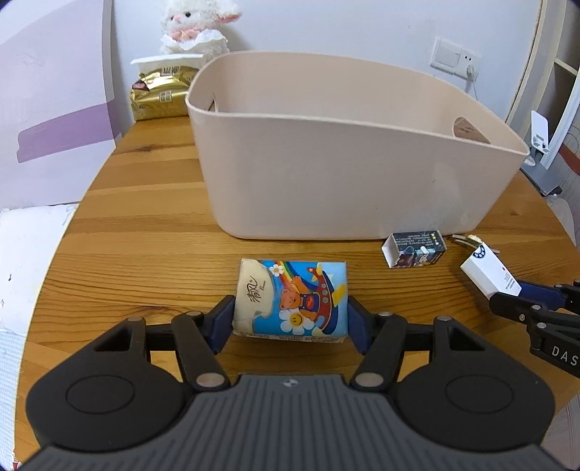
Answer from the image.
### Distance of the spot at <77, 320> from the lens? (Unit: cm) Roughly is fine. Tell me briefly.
Somewhere near 16 cm.

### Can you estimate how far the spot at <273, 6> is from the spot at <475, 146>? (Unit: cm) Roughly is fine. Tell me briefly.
Around 55 cm, point to point.

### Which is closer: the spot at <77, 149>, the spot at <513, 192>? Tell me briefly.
Looks like the spot at <513, 192>.

